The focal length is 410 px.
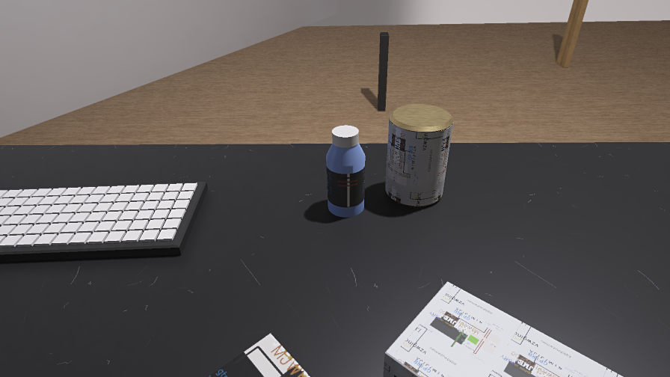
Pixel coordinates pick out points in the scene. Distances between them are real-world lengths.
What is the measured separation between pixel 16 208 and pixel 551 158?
72.2 cm

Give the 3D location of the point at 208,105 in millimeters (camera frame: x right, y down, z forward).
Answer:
(-853, -561, 2732)

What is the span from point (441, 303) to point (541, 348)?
6.8 centimetres

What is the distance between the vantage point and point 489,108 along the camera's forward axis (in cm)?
258.1

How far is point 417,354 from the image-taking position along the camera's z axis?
26.1 centimetres

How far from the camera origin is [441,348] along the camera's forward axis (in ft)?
0.866

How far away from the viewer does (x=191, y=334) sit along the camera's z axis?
0.360 metres

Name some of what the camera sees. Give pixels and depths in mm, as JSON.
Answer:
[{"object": "can", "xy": [417, 154], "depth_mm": 463}, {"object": "bottle", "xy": [345, 173], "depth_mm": 459}]

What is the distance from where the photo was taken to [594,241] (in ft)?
1.470

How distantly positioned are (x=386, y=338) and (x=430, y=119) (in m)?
0.245

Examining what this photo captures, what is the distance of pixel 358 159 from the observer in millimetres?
458

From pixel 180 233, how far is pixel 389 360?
290 mm

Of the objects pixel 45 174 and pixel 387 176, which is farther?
pixel 45 174

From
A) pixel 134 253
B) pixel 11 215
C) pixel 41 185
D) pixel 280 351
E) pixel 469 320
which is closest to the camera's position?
pixel 280 351

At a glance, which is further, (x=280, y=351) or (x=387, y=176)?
(x=387, y=176)

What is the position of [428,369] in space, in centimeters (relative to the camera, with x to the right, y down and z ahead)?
(5.8, 11.3, 25.2)

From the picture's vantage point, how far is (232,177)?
577 millimetres

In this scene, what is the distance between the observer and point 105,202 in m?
0.506
